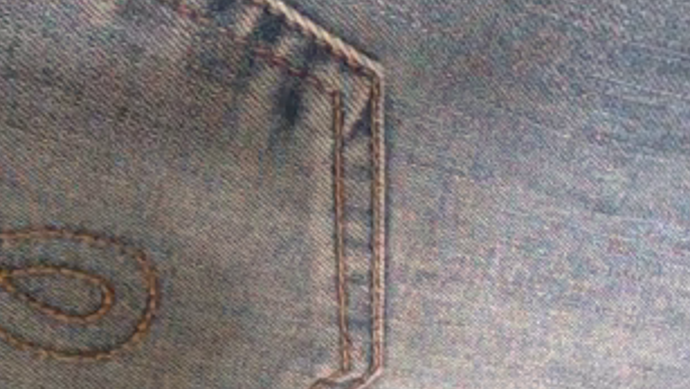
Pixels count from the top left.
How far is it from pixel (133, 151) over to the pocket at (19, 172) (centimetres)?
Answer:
around 1.6 centimetres
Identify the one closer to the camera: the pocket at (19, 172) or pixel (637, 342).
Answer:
the pocket at (19, 172)
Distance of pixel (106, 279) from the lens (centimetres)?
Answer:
around 10.7 centimetres
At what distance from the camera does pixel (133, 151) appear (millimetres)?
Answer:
around 102 millimetres
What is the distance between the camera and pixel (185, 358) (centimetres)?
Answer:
around 11.5 centimetres
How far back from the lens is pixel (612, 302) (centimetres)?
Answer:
around 13.9 centimetres
